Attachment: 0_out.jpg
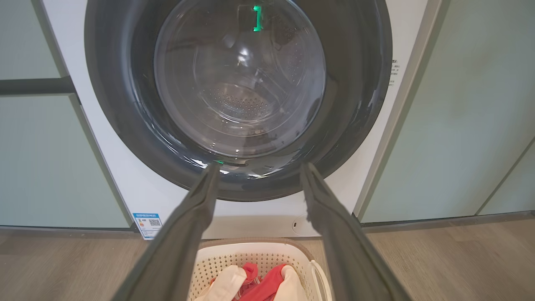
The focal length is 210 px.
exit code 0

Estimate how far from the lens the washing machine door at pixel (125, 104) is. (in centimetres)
Looks like 35.4 cm.
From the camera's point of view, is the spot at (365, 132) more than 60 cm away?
nope
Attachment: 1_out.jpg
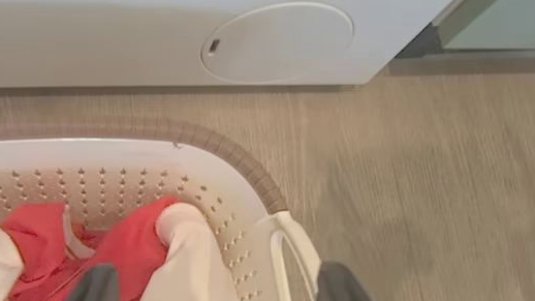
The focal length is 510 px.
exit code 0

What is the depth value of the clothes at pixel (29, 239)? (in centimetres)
The camera is 28.2 cm from the clothes at pixel (29, 239).
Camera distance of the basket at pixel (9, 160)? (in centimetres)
27.7 cm, roughly.
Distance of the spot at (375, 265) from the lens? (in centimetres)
The spot at (375, 265) sits about 45.8 cm away.
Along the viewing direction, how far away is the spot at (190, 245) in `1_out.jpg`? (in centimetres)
It's roughly 31.7 cm from the lens.
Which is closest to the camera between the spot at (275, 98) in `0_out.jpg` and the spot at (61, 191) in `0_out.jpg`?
the spot at (275, 98) in `0_out.jpg`
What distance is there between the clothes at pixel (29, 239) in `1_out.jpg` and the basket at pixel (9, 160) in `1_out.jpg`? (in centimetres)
It comes to 4.6 cm.
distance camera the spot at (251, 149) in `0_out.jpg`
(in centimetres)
45.0 cm from the camera.
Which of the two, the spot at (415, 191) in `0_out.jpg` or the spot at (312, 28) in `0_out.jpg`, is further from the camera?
The more distant is the spot at (415, 191) in `0_out.jpg`.
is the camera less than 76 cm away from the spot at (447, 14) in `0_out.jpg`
yep
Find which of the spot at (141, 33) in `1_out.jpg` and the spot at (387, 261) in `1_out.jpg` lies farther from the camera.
The spot at (387, 261) in `1_out.jpg`.
